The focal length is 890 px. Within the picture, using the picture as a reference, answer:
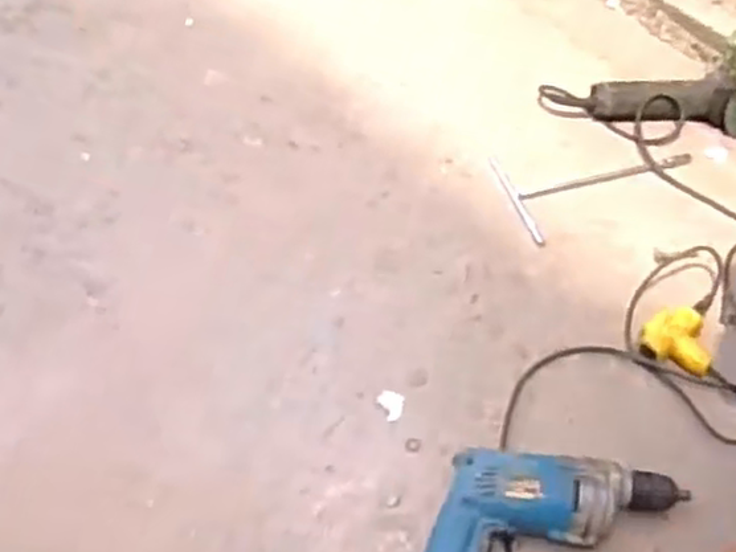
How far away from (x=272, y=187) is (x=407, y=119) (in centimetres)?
26.6

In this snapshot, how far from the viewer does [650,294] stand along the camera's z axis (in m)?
1.131

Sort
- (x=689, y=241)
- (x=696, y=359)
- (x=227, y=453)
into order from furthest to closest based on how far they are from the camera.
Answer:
(x=689, y=241) → (x=696, y=359) → (x=227, y=453)

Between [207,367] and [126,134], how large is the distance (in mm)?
442

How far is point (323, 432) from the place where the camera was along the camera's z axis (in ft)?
3.312

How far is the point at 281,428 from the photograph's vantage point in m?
1.018

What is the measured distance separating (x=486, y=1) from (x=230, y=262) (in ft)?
2.397

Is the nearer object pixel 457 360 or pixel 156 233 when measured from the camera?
pixel 457 360

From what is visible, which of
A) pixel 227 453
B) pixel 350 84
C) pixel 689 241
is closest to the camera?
pixel 227 453

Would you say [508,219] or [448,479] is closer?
[448,479]

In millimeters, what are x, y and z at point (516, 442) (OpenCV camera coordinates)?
(170, 187, 983)

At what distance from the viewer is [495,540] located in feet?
2.962

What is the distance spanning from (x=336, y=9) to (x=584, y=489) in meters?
1.017

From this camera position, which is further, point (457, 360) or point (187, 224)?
point (187, 224)

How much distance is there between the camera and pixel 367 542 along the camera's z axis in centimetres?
92.8

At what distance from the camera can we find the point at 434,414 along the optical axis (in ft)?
3.309

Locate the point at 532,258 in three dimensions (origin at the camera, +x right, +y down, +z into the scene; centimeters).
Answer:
(22.4, -2.3, 117.1)

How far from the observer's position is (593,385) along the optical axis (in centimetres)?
103.3

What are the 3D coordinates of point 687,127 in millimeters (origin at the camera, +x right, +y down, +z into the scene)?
(510, -236, 1347)

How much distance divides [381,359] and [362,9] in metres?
0.766

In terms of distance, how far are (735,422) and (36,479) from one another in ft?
2.494

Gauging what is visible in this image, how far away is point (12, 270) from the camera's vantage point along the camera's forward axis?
3.965ft

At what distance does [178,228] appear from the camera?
1.220m
